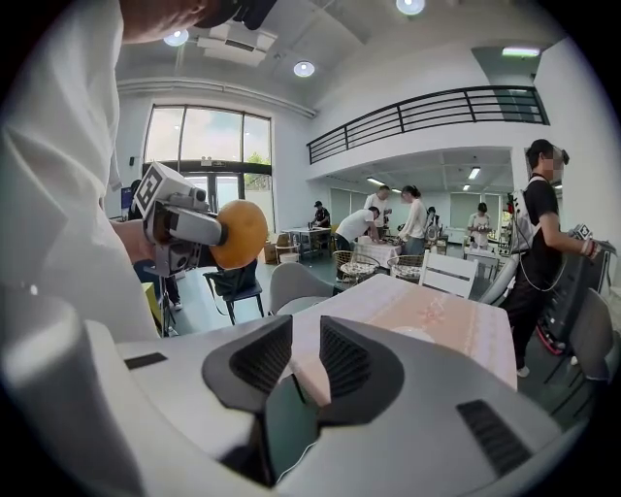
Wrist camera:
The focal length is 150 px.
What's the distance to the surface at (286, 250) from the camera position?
The z-distance from the camera to the surface at (286, 250) is 376.5 centimetres.

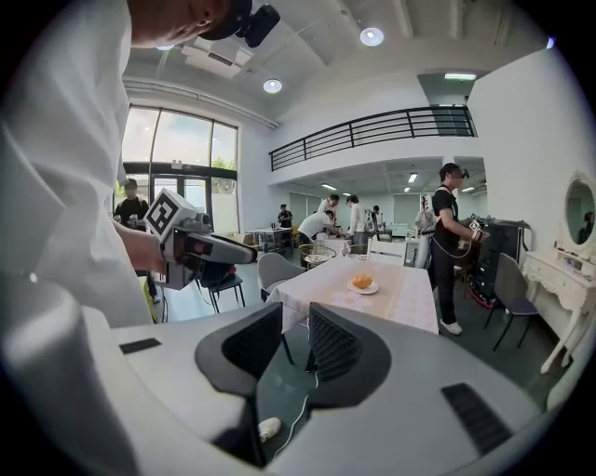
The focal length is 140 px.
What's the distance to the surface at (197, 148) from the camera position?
The z-distance from the camera to the surface at (197, 148) is 325.7 centimetres.

